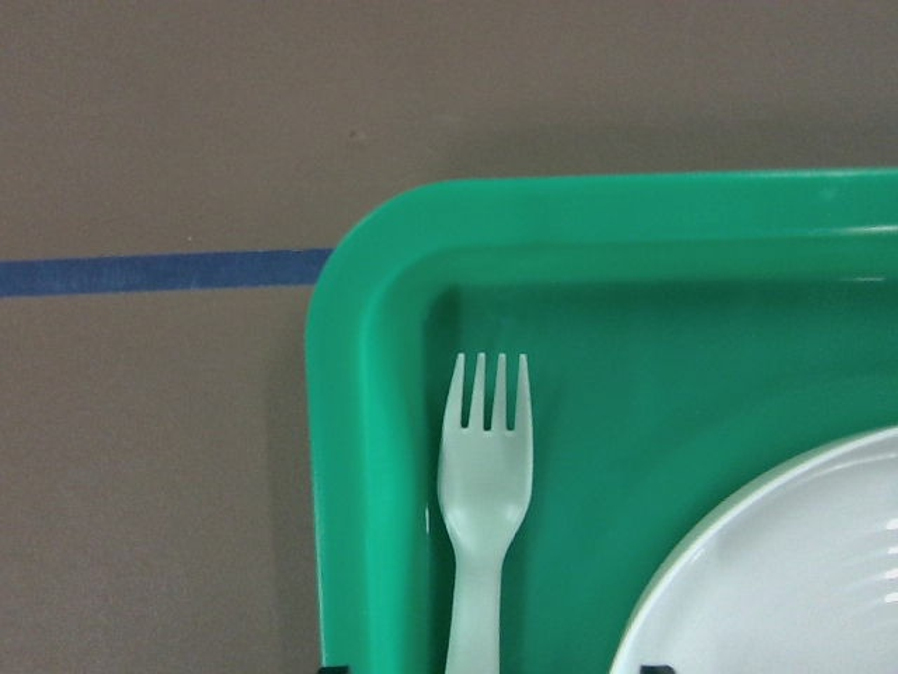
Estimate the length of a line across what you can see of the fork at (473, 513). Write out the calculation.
Physical size ≈ 2.4 cm
Edge pixels: (441, 513), (525, 513)
Apparent size = 525 - 441 = 84 px
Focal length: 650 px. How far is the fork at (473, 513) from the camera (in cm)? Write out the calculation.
Distance from the camera = focal length · physical size / apparent size = 650 · 2.4 / 84 = 18.6 cm
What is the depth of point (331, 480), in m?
0.169
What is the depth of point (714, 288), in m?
0.187
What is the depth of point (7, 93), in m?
0.192
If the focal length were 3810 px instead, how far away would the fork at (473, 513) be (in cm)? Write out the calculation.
Distance from the camera = focal length · physical size / apparent size = 3810 · 2.4 / 84 = 108.9 cm
